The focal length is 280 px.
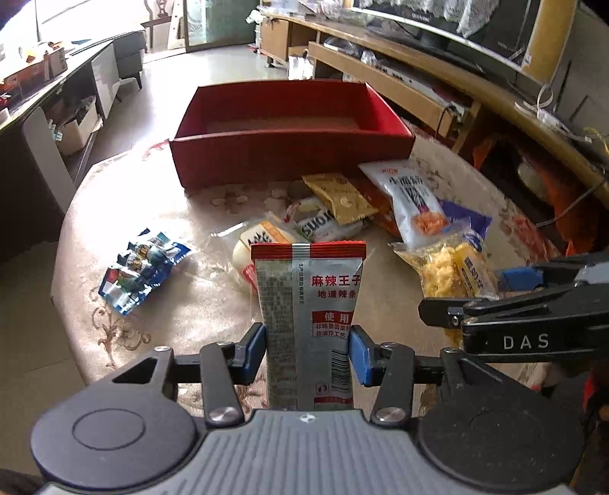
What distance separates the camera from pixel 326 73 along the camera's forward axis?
88.1cm

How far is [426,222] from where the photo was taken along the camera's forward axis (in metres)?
0.245

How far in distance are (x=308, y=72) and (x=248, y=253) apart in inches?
40.79

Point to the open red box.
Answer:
(289, 133)

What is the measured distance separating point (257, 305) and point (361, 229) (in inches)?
5.15

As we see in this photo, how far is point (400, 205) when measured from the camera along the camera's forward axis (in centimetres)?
25.0

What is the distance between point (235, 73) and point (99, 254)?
1563 millimetres

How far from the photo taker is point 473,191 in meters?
0.350

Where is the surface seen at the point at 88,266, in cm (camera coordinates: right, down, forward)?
(-22.5, 0.2, 22.9)

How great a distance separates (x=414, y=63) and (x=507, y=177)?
31.5 centimetres

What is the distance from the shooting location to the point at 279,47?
111.7 centimetres

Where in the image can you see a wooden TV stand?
[419,69]

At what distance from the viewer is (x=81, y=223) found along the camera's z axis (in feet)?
0.850

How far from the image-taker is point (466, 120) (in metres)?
0.457

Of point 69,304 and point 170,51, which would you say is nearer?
point 69,304

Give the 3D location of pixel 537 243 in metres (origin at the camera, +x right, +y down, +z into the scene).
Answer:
(0.335, -0.031, 0.312)

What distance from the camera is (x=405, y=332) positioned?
0.227 metres

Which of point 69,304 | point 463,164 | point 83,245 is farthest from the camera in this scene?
point 463,164

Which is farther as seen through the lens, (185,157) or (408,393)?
(185,157)
